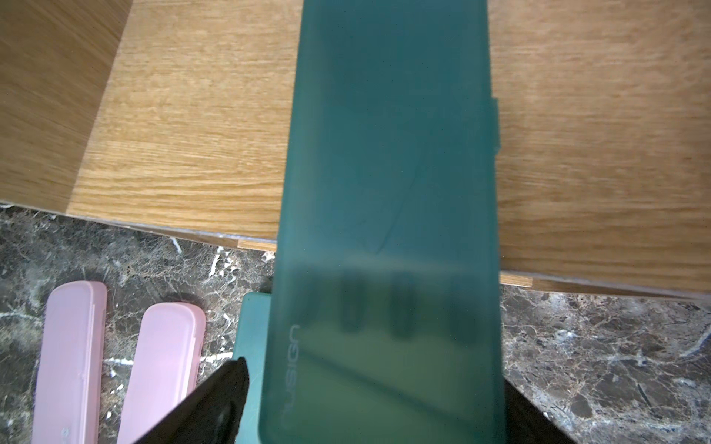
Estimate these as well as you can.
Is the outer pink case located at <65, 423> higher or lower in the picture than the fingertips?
Lower.
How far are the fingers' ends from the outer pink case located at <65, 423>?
440 millimetres.
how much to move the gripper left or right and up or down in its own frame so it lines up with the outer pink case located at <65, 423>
Left 350 millimetres, down 246 millimetres.
